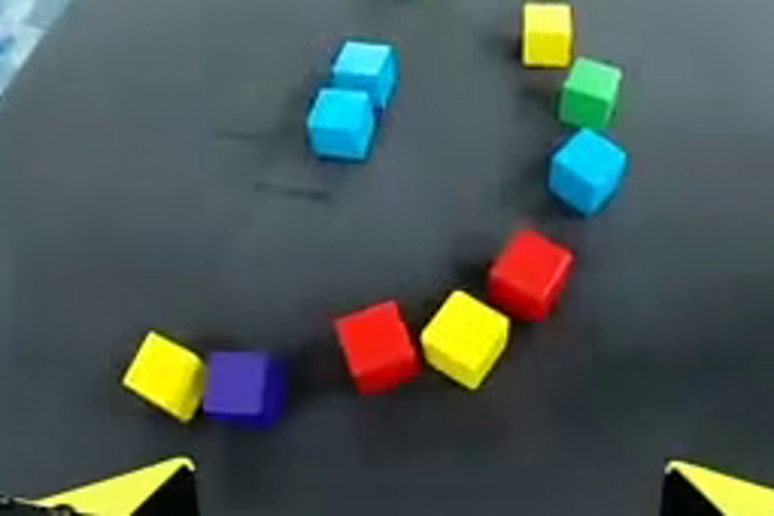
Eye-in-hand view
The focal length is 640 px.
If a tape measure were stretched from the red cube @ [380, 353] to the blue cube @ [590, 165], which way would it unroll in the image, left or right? Right.
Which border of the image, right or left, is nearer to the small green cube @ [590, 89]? Right.
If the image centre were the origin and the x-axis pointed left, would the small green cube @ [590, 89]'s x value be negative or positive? Negative.
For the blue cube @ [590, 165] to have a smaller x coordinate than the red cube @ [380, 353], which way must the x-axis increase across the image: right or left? Left.
